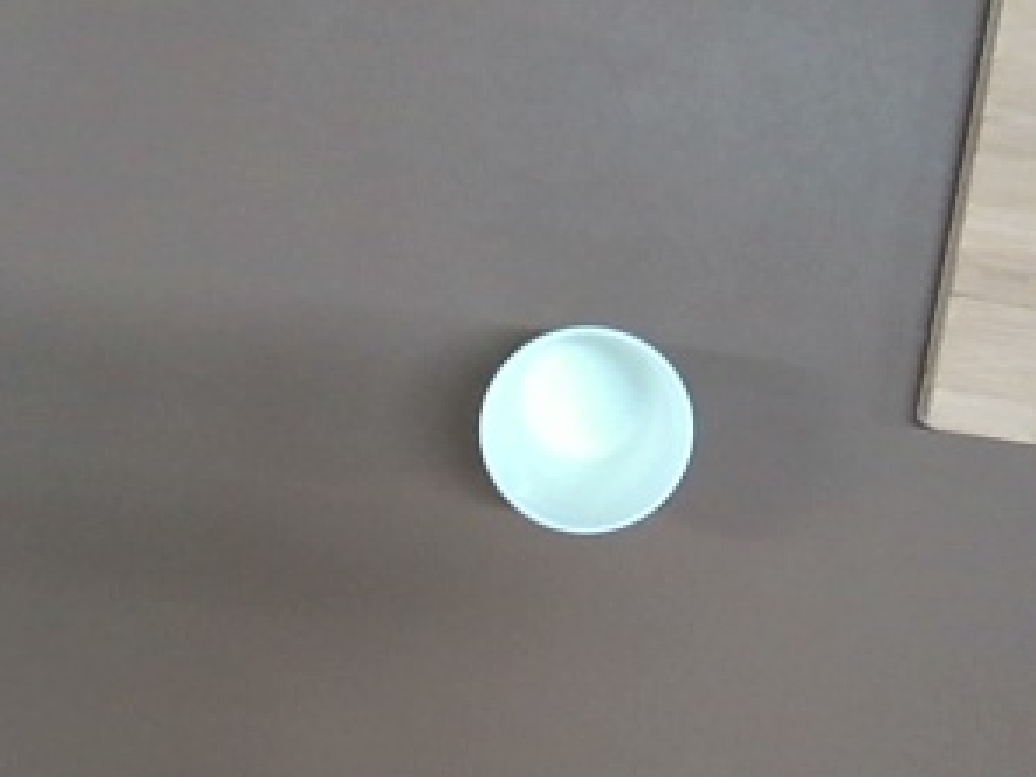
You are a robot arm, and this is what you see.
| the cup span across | 7.9 centimetres |
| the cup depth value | 54.4 centimetres |
